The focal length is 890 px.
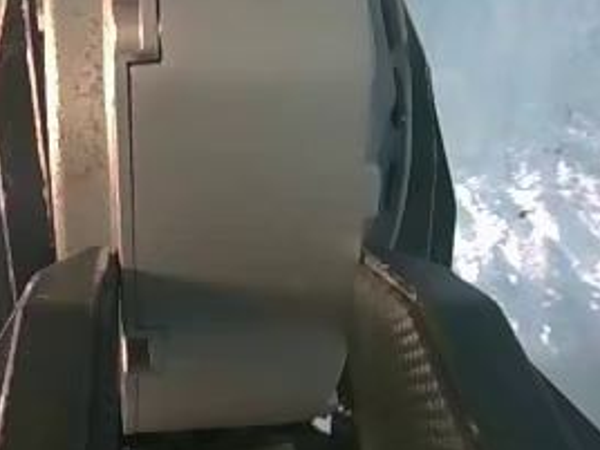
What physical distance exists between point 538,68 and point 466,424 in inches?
9.48

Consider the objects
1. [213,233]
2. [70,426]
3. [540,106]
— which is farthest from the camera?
[540,106]

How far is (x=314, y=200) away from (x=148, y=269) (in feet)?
0.059

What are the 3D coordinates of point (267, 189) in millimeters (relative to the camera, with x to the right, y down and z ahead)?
(-3, -4, 89)

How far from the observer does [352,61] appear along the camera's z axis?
8.8 cm

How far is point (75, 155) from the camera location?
3.66 inches

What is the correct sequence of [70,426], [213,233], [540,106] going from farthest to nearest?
[540,106] > [213,233] > [70,426]

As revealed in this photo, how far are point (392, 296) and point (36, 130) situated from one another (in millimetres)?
50

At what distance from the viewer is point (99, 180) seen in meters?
0.094

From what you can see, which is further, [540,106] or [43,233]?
[540,106]

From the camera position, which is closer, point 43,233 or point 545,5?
point 43,233

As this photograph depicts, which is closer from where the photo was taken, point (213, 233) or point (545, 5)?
point (213, 233)

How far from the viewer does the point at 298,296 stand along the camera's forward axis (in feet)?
0.310

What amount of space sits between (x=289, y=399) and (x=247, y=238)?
23 mm

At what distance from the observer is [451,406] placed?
7.3cm

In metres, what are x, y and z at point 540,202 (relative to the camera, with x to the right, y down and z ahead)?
(0.071, -0.007, 0.283)

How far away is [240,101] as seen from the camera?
0.086 metres

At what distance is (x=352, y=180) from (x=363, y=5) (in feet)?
0.057

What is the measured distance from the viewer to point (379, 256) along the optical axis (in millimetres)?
90

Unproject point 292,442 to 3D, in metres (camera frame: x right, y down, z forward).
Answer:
(-0.001, 0.028, 0.116)

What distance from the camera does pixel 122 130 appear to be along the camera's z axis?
0.084 m

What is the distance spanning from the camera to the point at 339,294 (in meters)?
0.095

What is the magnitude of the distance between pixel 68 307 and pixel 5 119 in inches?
1.56
